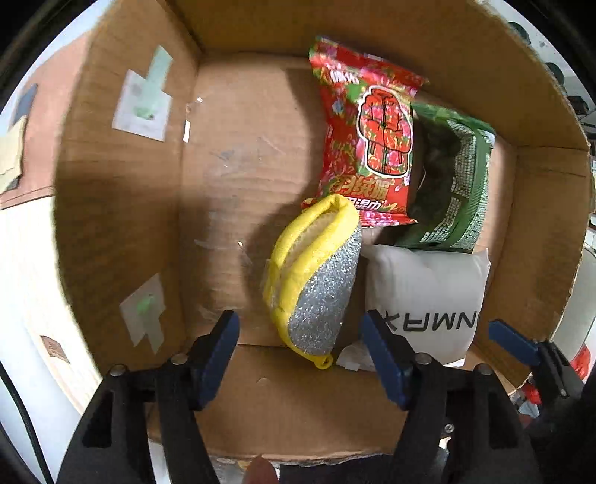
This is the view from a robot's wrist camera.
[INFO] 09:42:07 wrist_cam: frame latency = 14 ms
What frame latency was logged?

The logged frame latency was 14 ms.

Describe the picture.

Seen from above, an open cardboard box holds a red packet, a green packet, a yellow and silver pouch-like item and a white bag with dark lettering, with black and blue gripper parts in front.

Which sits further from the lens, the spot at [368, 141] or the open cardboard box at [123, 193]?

the spot at [368, 141]

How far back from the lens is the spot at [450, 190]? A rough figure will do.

125 millimetres

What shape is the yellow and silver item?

It is a long, rounded shape that narrows toward its ends.

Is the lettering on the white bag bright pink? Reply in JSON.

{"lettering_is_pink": false, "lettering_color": "black"}

